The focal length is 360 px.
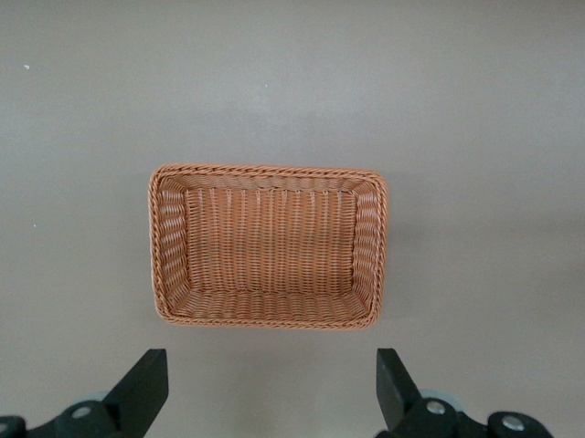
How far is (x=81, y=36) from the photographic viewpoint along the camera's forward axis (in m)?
0.518

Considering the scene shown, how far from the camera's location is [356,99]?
0.536 m

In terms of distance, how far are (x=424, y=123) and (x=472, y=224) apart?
181mm

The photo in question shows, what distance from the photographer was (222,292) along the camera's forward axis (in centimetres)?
58.7

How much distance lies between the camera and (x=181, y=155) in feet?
1.795

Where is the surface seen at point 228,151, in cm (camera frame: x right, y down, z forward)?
(-10.3, -11.0, 54.7)

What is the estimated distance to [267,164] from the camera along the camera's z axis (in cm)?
54.8

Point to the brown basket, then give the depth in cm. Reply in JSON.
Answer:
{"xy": [265, 171], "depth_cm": 50.2}

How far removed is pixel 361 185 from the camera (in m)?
0.525

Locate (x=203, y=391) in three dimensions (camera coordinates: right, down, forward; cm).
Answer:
(-16.0, 29.3, 61.2)

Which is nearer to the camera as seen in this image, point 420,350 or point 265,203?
point 265,203

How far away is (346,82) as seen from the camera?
0.532 m

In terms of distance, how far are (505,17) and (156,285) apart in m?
0.650

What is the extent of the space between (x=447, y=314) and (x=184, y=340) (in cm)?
44.7

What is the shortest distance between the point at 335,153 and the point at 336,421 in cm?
46.6

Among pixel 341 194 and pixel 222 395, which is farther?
pixel 222 395

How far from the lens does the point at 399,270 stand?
581mm

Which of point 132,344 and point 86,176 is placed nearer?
point 86,176
